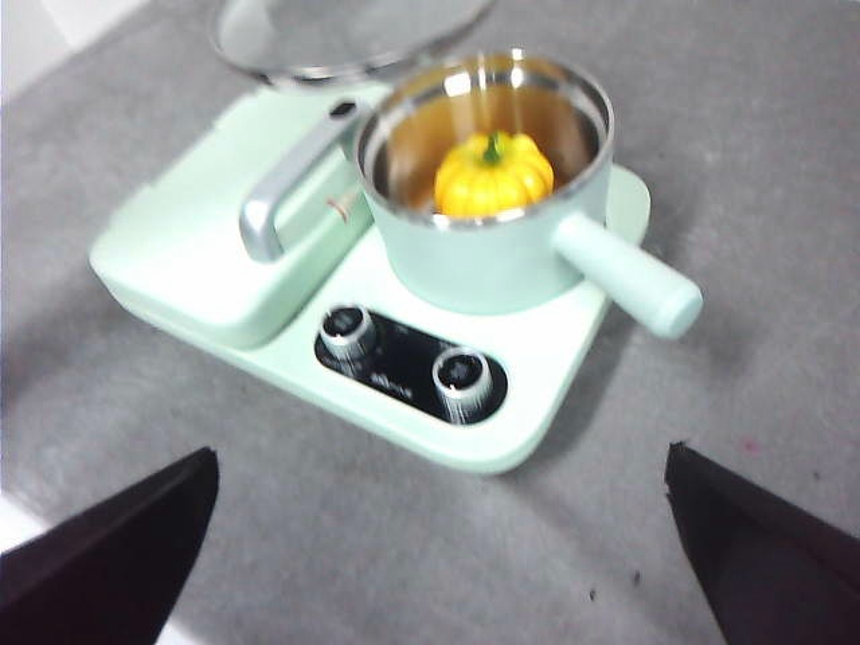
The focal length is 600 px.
Input: What left-right and up-down translation of the end effector aligns it with the yellow-orange pumpkin, leaving depth alone, in cm?
Output: 3.4 cm right and 1.8 cm up to line up with the yellow-orange pumpkin.
Input: Does the end effector need a leftward or rightward shift to align with the steamer?
Output: Looks like right.
Input: If the gripper moves 40 cm in the direction it points, is it still short of the steamer, or not?
Output: no
Input: Please estimate how far the yellow-orange pumpkin lies ahead of the gripper tips along its pointing axis. Answer in cm.
Output: About 29.2 cm along the axis.
